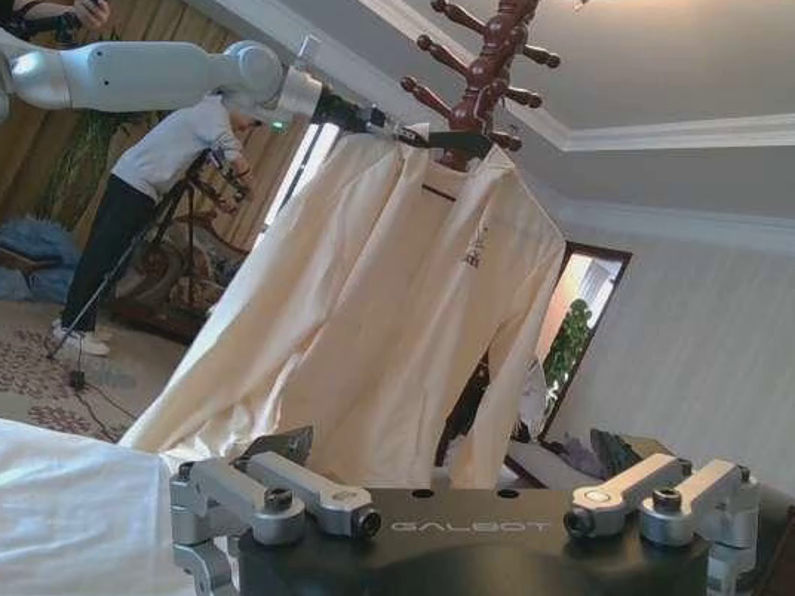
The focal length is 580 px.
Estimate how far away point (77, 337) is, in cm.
294.4
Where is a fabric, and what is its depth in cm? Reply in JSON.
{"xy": [125, 211], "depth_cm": 301.4}
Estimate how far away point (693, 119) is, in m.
3.442
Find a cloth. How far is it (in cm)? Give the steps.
Location: (154, 163)
Edge pixels: (123, 179), (228, 122)
Span in the image = √((228 − 123)² + (179 − 122)²) = 119 px
Real span ≈ 61.7 cm
Depth = focal length × real span / span in the image = 580 × 61.7 / 119 = 300.7 cm
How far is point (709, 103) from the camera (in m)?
3.196
